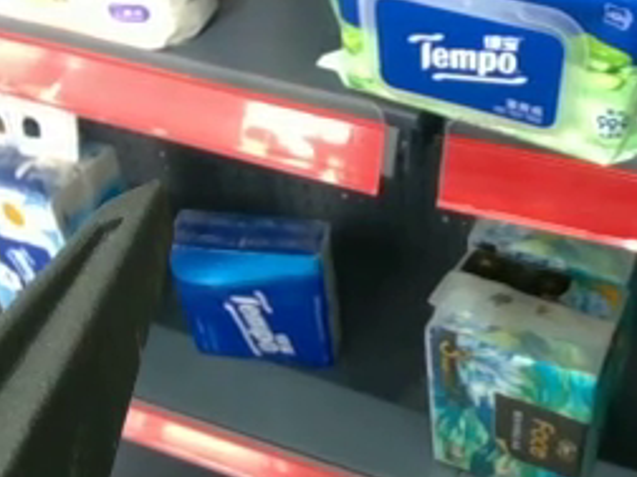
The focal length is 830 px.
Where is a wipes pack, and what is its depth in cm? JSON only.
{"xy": [504, 34], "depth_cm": 36.2}
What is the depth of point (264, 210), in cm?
87.6
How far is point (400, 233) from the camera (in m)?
0.833
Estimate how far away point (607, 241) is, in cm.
40.3
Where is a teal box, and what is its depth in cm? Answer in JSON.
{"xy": [21, 198], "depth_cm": 64.4}
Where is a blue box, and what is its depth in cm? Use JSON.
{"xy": [251, 263], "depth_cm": 66.7}
